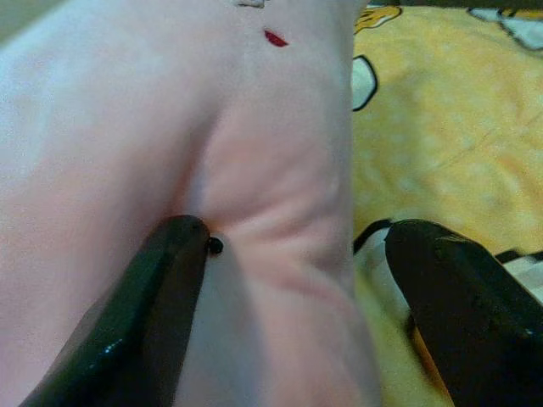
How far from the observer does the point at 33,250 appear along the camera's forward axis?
0.084m

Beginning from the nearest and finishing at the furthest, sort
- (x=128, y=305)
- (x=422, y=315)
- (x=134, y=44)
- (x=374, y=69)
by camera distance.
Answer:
(x=128, y=305) < (x=422, y=315) < (x=134, y=44) < (x=374, y=69)

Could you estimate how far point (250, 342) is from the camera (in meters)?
0.093

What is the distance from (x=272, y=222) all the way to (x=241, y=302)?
0.026m

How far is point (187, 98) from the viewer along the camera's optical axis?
0.353 feet

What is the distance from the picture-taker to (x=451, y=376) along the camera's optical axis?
0.245 feet

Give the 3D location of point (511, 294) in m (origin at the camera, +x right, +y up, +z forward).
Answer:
(0.043, -0.017, 0.062)

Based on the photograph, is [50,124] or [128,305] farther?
[50,124]

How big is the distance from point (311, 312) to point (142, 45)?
0.106m

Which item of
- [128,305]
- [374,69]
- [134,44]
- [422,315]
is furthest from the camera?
[374,69]

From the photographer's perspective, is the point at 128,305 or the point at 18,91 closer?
the point at 128,305

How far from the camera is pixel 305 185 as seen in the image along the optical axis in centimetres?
10.9

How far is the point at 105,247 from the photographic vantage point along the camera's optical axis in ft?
0.287

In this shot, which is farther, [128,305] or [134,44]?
[134,44]

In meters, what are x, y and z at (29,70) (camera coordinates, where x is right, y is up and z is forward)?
(-0.084, 0.045, 0.117)

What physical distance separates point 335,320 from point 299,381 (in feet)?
0.062

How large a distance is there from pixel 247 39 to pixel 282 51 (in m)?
0.013

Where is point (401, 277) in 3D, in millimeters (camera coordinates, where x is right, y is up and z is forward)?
(38, -23, 103)

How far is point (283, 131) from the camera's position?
0.112m

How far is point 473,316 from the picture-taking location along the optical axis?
0.216ft

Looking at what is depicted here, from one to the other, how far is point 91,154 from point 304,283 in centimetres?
7.1

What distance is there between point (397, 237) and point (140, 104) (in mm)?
90

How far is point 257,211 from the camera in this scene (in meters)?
0.110
